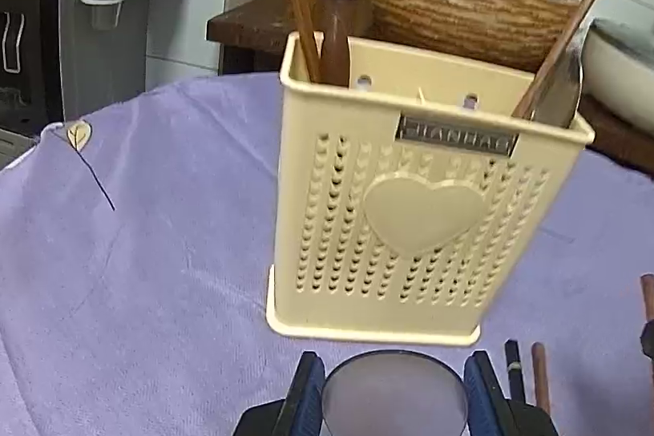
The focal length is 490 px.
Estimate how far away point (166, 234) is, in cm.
31.0
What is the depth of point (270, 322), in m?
0.278
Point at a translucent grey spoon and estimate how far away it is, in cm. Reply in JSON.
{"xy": [397, 426], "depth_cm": 12.4}
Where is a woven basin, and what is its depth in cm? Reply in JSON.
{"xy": [466, 2], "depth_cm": 64.7}
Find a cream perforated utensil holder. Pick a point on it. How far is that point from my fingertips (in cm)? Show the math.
Where the fingertips would meet: pixel (391, 366), depth ≈ 13.1 cm
Cream perforated utensil holder: pixel (417, 202), depth ≈ 22.2 cm
Ahead = object depth - fingertip depth = 22.2 - 13.1 = 9.1 cm
Right of the fingertips ≈ 1.2 cm
Down from the fingertips ≈ -5.1 cm
Straight-line distance = √(ahead² + right² + down²) = √(9.1² + 1.2² + (-5.1)²) = 10.5 cm
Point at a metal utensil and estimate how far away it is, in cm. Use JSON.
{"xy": [558, 94], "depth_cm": 23.6}
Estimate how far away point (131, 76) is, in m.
0.793
